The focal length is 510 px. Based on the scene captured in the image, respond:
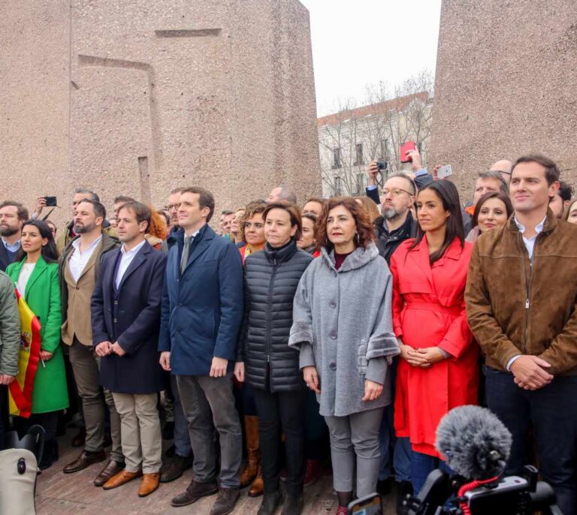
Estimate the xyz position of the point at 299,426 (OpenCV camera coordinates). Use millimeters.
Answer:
(65, 1007, 3053)

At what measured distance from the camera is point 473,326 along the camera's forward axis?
97.3 inches

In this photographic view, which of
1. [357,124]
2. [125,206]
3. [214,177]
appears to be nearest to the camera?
[125,206]

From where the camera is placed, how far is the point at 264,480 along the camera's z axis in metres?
3.12

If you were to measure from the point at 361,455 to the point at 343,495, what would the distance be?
10.4 inches

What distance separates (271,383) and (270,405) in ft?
0.56

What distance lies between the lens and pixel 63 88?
6895 mm

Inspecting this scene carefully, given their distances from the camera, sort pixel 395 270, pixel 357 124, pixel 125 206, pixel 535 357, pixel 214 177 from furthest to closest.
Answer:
pixel 357 124, pixel 214 177, pixel 125 206, pixel 395 270, pixel 535 357

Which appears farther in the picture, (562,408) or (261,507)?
(261,507)

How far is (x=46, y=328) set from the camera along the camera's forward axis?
13.1ft

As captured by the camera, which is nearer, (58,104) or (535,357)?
(535,357)

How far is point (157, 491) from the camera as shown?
3498mm

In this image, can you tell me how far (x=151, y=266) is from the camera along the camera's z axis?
360cm

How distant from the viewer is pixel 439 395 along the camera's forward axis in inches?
103

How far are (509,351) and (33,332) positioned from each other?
332cm

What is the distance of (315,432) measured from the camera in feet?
11.3

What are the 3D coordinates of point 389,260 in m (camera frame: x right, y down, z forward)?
(0.66, 0.02, 3.32)

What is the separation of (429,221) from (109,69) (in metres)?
5.48

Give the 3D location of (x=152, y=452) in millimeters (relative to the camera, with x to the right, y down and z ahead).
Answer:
(-953, 1362, 3572)

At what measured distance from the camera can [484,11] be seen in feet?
20.8

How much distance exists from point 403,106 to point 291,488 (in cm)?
1984

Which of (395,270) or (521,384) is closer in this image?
(521,384)

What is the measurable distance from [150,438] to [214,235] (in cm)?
150
